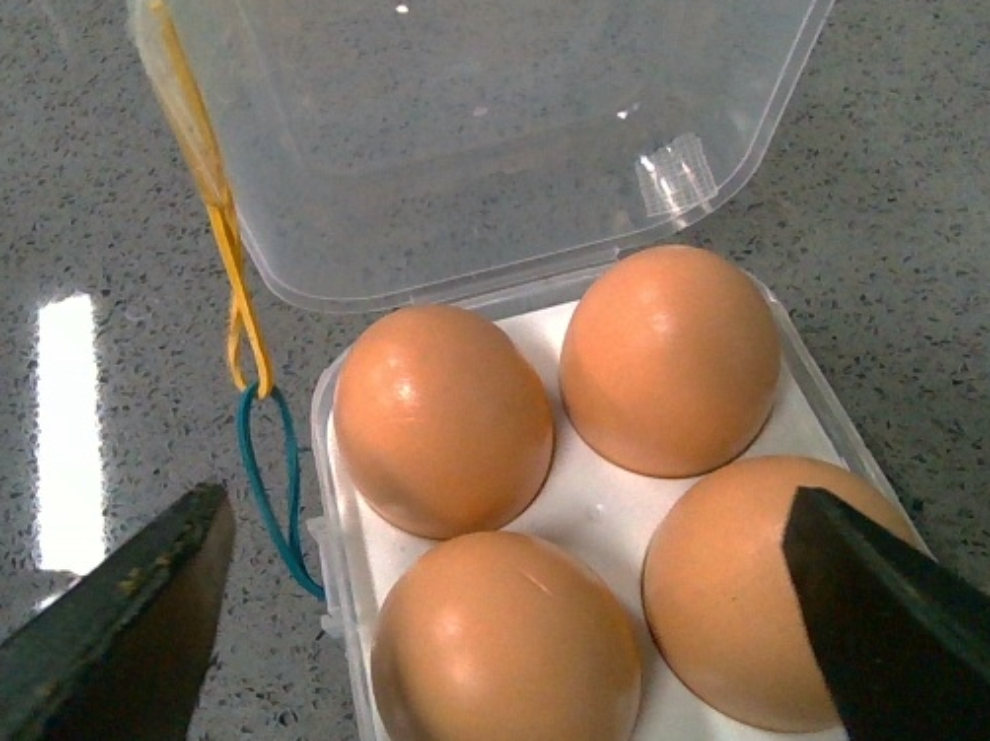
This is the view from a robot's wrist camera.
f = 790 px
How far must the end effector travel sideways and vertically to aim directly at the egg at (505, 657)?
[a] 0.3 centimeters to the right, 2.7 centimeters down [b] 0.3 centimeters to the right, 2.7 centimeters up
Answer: [a] 0.3 centimeters to the right, 2.7 centimeters down
